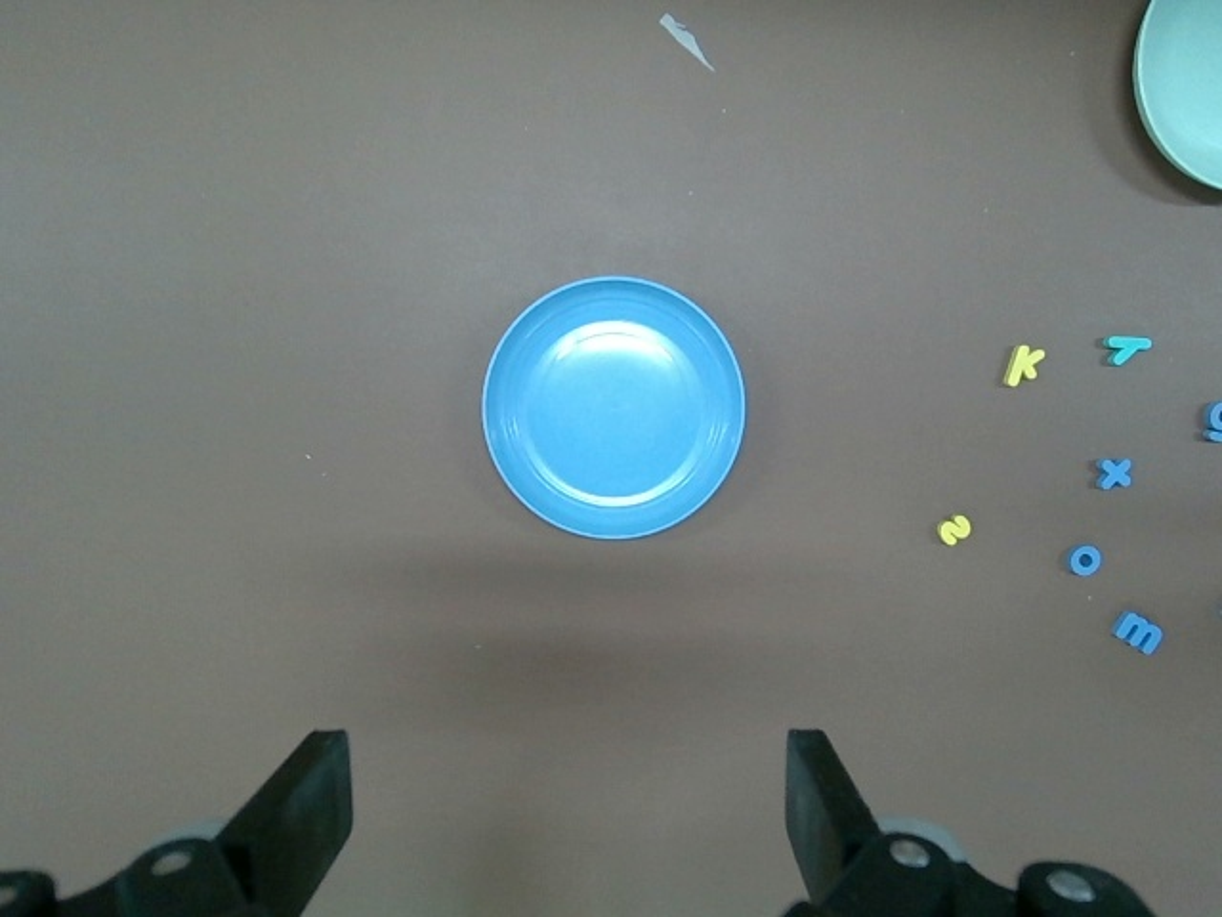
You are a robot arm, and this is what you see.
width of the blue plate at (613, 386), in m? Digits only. 0.196
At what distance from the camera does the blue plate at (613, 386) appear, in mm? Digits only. 572
